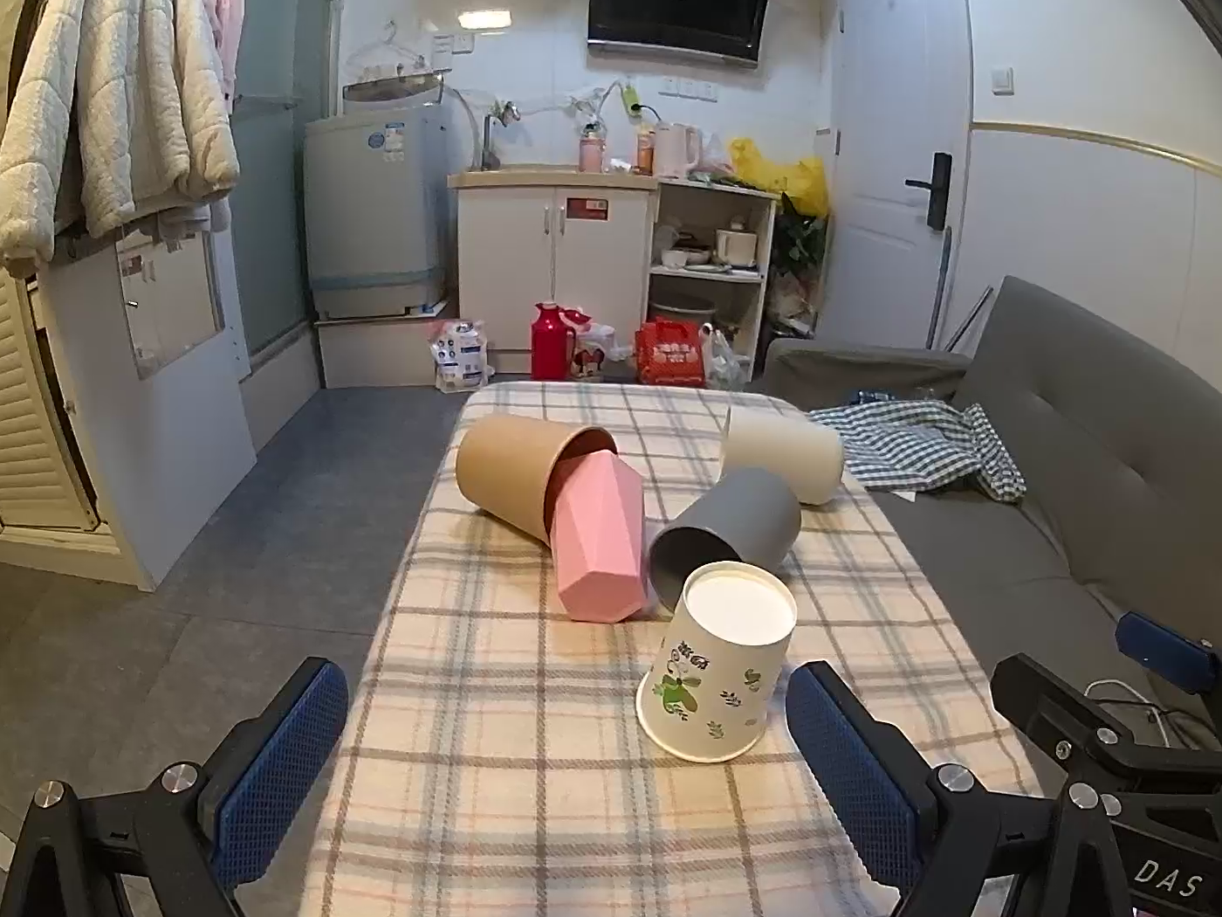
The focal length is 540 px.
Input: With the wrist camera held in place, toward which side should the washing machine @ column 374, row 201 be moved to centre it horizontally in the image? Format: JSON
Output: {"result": "right"}
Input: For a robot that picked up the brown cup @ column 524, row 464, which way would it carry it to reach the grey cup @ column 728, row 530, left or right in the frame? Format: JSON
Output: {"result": "right"}
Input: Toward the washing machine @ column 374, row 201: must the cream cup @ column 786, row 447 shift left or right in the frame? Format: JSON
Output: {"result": "left"}
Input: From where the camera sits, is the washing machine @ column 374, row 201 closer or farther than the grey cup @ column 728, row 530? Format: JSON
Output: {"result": "farther"}
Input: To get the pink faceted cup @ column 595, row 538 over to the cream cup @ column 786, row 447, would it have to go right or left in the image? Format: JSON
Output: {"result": "right"}
